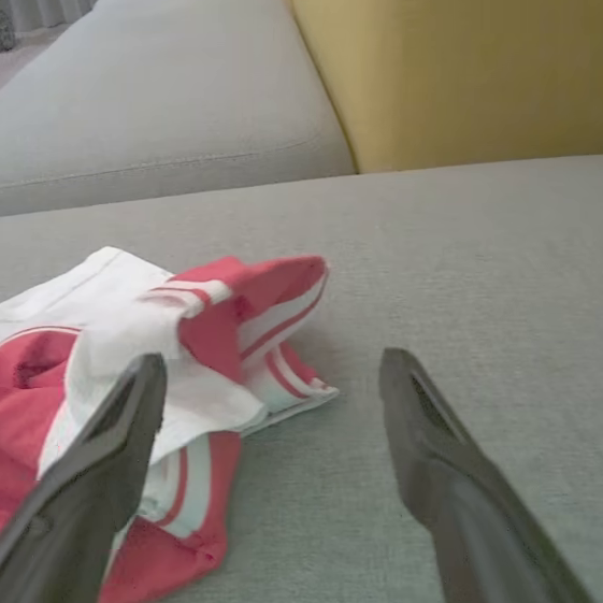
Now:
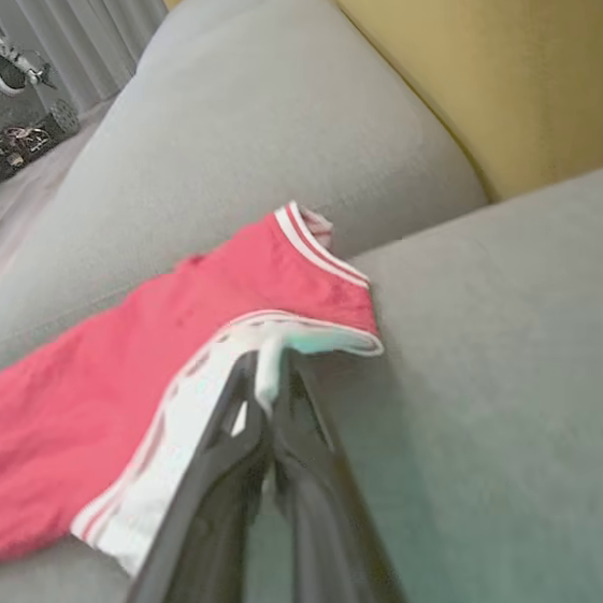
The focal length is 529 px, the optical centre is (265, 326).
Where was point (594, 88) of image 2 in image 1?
[433, 121]
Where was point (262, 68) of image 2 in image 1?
[214, 40]
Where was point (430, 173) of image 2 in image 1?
[319, 155]
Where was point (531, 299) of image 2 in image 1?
[340, 214]
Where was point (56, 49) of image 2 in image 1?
out of view
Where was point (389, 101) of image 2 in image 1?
[306, 96]
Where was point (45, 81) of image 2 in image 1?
out of view
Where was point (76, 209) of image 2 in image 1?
[23, 106]
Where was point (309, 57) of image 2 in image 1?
[255, 44]
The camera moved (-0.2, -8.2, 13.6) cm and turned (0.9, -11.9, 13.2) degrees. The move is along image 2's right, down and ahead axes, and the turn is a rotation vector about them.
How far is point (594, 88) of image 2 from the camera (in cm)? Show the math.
In image 1: (433, 121)
Lens distortion: too large to triangulate
Estimated depth ≈ 36.2 cm
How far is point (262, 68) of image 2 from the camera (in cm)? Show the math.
In image 1: (214, 40)
Lens distortion: small
With the camera's turn undone = (214, 40) rotated by (-0.9, 11.9, -13.2) degrees = (261, 60)
Parallax in y = 60 - 68 = -8 px, too small to triangulate
Estimated depth ≈ 77.5 cm
